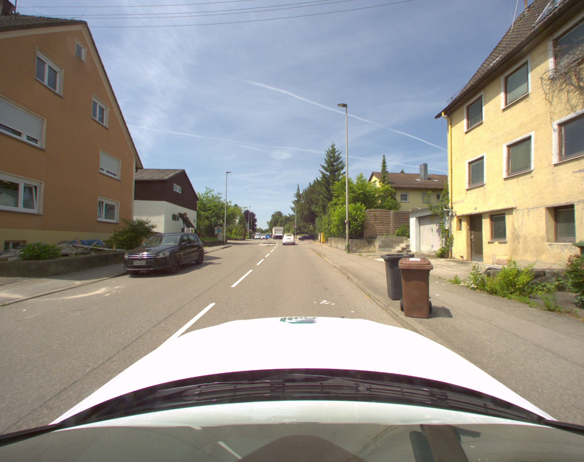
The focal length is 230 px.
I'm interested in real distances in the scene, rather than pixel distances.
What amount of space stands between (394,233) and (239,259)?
10.4 m

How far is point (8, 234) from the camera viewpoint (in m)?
8.78

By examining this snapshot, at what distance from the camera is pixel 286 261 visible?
11878mm

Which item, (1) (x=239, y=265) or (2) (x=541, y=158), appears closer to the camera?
(2) (x=541, y=158)

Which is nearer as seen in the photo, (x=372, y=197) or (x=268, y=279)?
(x=268, y=279)

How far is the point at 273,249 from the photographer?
21337mm

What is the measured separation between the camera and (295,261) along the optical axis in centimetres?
1162

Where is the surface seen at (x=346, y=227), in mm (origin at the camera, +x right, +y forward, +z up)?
(3716, 15277, 241)

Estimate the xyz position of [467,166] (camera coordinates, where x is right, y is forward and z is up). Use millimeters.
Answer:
(7634, 9683, 2772)

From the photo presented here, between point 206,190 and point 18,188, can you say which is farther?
point 206,190

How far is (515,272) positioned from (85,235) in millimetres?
17718

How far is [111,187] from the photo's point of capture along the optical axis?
14.4 metres

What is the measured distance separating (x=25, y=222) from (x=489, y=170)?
61.0 ft

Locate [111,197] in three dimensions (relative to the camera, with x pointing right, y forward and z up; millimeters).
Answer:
(-11359, 14336, 2057)

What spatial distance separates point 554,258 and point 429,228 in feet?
20.9

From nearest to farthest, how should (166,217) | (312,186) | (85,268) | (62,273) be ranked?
(62,273)
(85,268)
(166,217)
(312,186)

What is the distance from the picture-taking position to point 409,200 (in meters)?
29.5

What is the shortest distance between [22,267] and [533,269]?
46.2 feet

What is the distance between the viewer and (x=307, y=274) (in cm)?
809

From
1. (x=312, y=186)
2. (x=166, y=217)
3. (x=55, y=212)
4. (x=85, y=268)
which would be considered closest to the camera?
(x=85, y=268)

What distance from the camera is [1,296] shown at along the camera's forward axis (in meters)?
5.47

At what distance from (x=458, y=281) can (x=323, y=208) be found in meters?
24.0

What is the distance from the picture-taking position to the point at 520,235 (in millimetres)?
7198
